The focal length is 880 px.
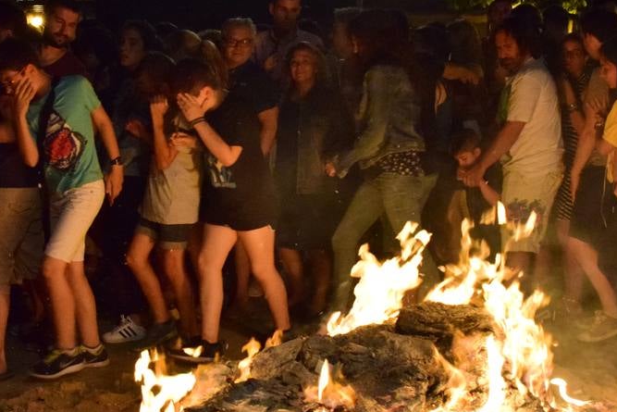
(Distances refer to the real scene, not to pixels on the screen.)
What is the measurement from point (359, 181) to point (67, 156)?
256 cm

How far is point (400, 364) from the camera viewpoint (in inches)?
174

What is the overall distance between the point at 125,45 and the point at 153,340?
2.54 metres

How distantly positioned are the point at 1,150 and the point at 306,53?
8.02 feet

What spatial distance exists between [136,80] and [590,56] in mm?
3647

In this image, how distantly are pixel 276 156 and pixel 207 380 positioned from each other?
2931mm

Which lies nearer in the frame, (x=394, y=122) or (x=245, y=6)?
(x=394, y=122)

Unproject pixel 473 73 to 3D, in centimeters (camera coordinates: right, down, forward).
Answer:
(143, -116, 784)

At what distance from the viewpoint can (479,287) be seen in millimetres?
6020

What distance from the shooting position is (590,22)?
705 cm

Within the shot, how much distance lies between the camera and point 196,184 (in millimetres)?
6177

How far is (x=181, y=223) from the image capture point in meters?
6.19

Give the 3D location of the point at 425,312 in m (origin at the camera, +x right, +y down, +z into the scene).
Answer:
(0.63, 0.58, 4.87)

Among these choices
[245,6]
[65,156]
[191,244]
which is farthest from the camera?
[245,6]

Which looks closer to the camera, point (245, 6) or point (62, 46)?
point (62, 46)

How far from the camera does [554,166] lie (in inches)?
266

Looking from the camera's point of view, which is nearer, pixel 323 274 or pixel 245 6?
pixel 323 274

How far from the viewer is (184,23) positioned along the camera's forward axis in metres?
39.6

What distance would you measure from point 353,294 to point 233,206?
127 centimetres

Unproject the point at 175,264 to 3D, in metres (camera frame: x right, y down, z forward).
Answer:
(-0.97, 0.42, 6.31)

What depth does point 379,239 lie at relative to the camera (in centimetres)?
786

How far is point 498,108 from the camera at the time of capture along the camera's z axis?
739 centimetres

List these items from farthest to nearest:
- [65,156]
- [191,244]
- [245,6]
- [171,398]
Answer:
[245,6] → [191,244] → [65,156] → [171,398]
